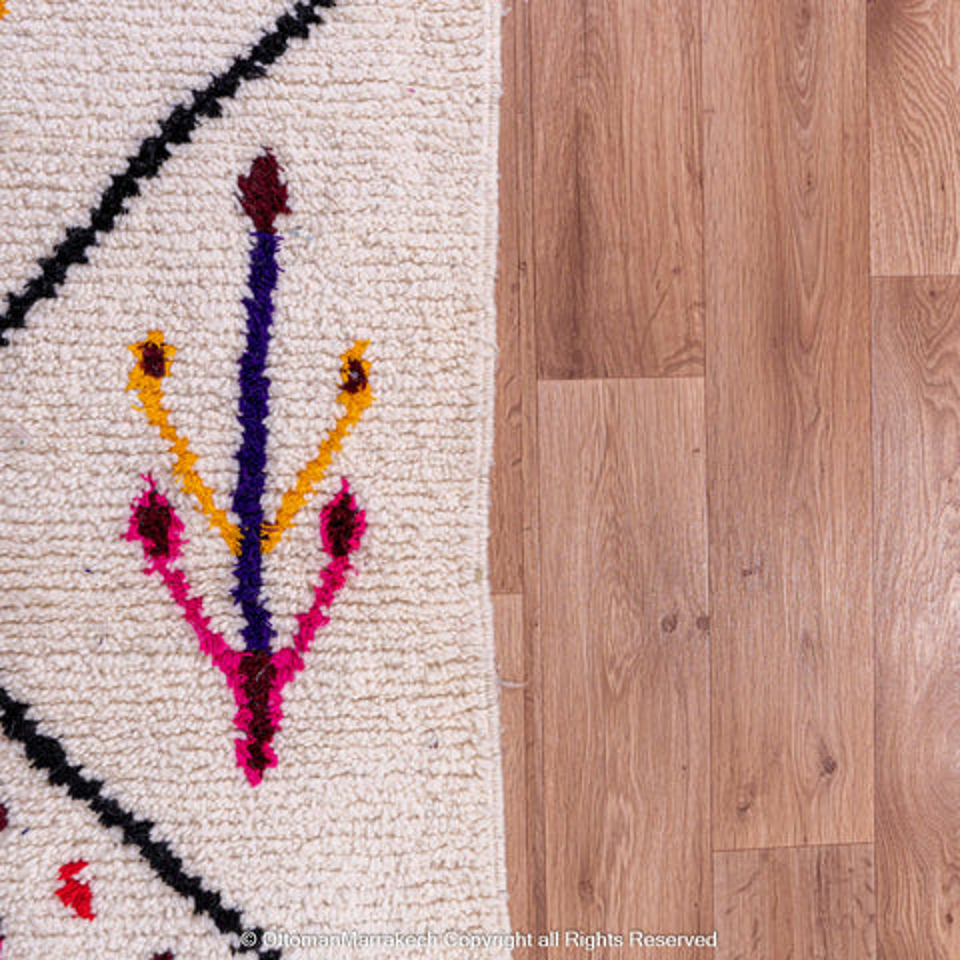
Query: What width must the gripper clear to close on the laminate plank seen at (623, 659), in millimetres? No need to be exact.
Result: Best guess: 112 millimeters.
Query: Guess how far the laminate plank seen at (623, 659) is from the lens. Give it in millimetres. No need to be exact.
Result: Around 796 millimeters.
